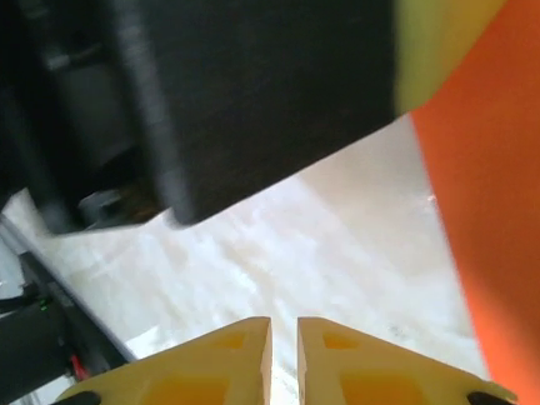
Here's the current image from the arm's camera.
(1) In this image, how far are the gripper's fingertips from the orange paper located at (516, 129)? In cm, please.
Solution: approximately 5.9 cm
